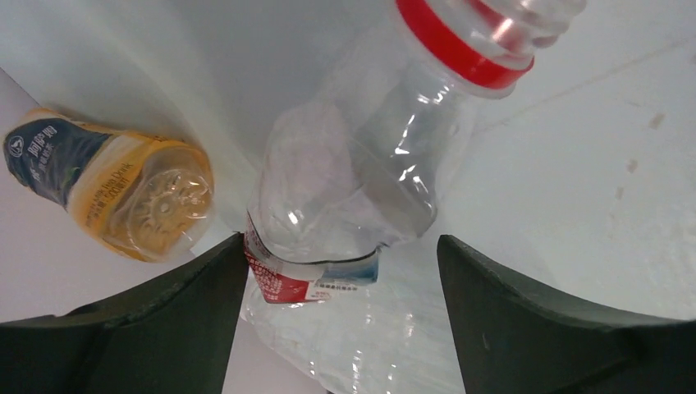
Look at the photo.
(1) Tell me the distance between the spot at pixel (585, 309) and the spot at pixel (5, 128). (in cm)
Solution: Around 41.8 cm.
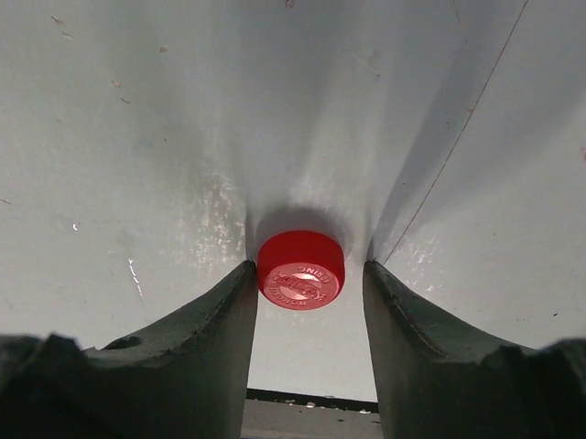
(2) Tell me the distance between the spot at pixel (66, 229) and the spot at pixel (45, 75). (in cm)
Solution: Around 5.7 cm.
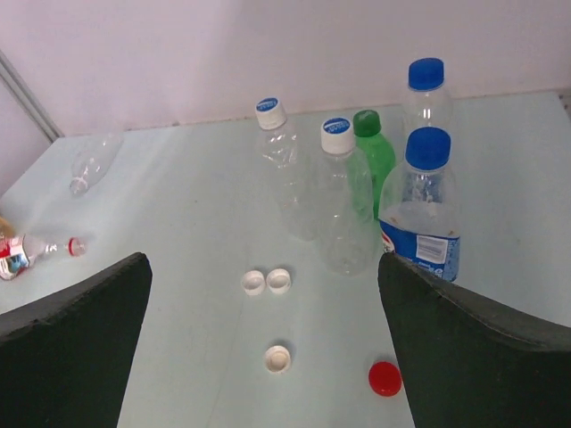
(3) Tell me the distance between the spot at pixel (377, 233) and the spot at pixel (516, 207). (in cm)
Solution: Around 17.8 cm.
